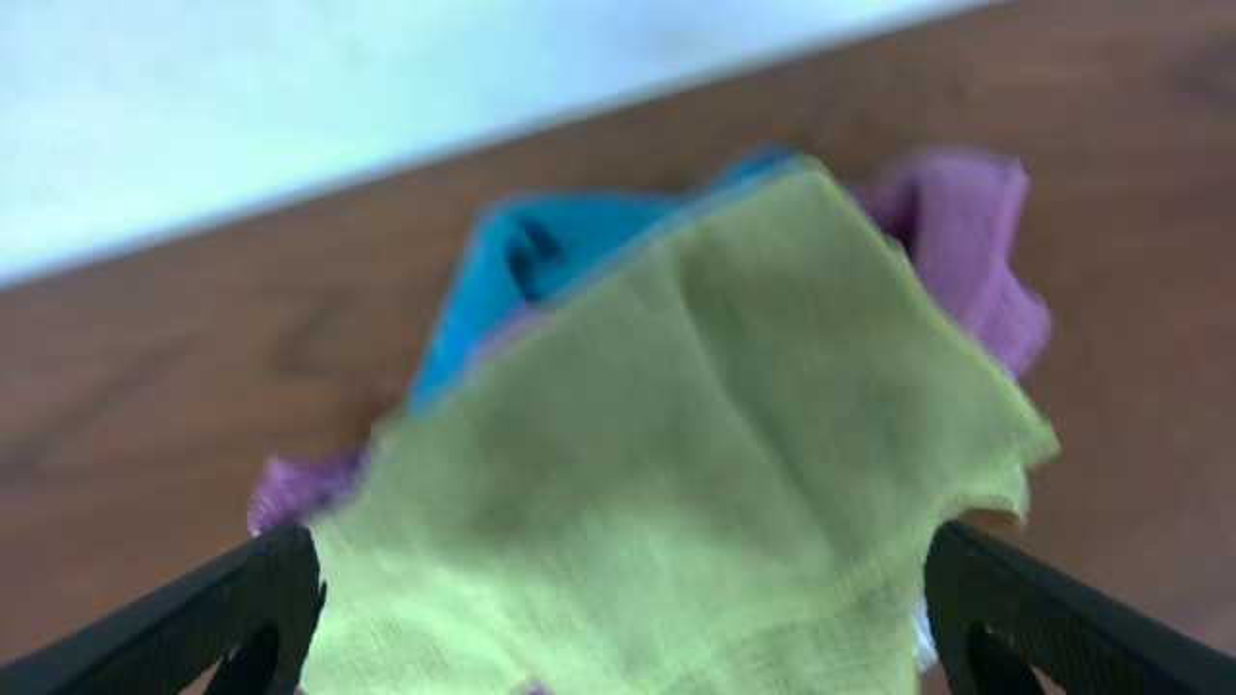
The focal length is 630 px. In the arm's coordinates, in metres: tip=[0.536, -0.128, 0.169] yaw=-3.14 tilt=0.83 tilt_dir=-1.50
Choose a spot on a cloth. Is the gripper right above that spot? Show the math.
Cloth: pixel (638, 524)
Spot straight below the gripper: (634, 588)
Gap right in the picture ≈ 0.001 m
Gap up in the picture ≈ 0.017 m
Picture right, in the arm's axes = (cos(yaw), sin(yaw)) = (cos(-3.14), sin(-3.14)) = (-1.000, -0.002)
Picture up, in the arm's axes = (-sin(yaw), cos(yaw)) = (0.002, -1.000)
Move = gap right · picture right + gap up · picture up = 0.001 · (-1.000, -0.002) + 0.017 · (0.002, -1.000) = (-0.001, -0.017) m
New position = tip + move = (0.536, -0.128) + (-0.001, -0.017) = (0.535, -0.145) m
Length of the move = √((-0.001)² + (-0.017)²) = 0.017 m
Lined up (within 0.02 m)? 0.017 < 0.02, so yes
